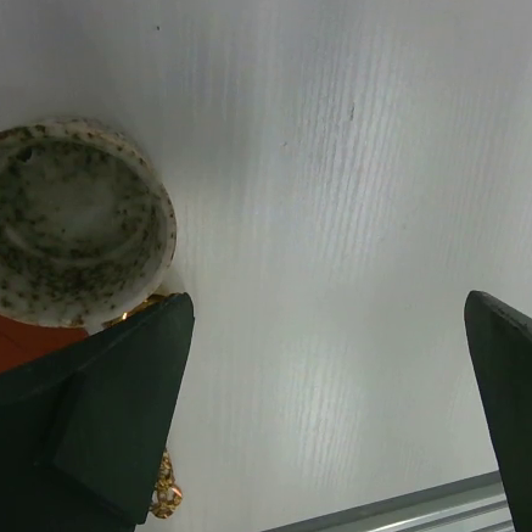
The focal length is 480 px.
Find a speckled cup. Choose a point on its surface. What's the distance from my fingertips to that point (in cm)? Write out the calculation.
Where the fingertips would meet: at (326, 305), depth ≈ 14.9 cm
Speckled cup: at (51, 218), depth ≈ 18.3 cm
Ahead = object depth - fingertip depth = 18.3 - 14.9 = 3.4 cm
Right of the fingertips ≈ -10.7 cm
Down from the fingertips ≈ -2.9 cm
Total distance = √(ahead² + right² + down²) = √(3.4² + (-10.7)² + (-2.9)²) = 11.6 cm
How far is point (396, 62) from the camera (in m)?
0.207
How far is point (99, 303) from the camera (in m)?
0.174
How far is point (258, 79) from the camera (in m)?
0.191
